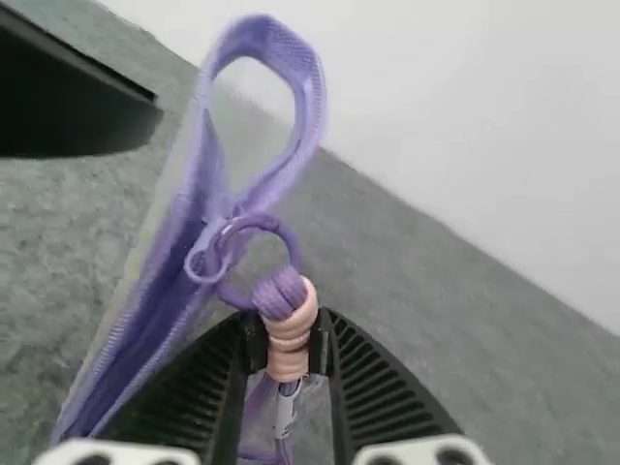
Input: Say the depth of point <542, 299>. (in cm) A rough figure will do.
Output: 54 cm
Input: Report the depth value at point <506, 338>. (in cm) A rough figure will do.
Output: 46 cm
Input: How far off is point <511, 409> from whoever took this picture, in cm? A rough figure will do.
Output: 40 cm
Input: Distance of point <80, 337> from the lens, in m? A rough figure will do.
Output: 0.28 m
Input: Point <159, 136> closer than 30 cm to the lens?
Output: no
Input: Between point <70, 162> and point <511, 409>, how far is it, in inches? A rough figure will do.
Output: 17 in
